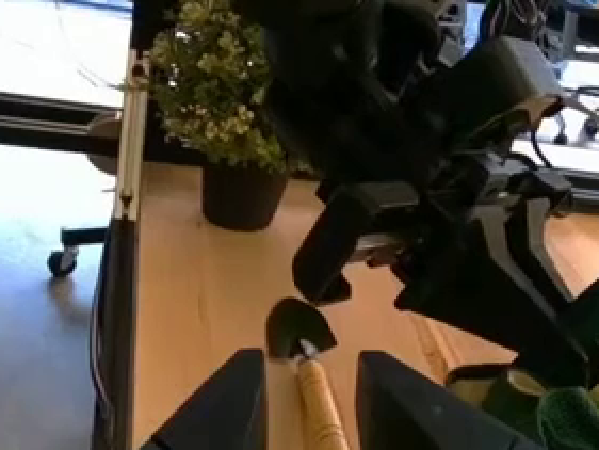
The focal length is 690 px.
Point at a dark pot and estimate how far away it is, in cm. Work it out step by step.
Location: (239, 190)
Opposite edges: (203, 196), (278, 201)
Apparent size = sqrt((278 - 203)^2 + (201 - 196)^2) = 75 px
True size: about 6.4 cm
Depth = focal length * true size / apparent size = 690 * 6.4 / 75 = 58.9 cm
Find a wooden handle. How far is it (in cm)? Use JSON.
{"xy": [325, 434], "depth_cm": 41.0}
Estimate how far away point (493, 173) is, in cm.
30.5
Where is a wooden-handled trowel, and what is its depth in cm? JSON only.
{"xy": [297, 327], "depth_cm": 49.9}
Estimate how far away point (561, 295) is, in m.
0.302
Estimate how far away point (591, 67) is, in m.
3.666
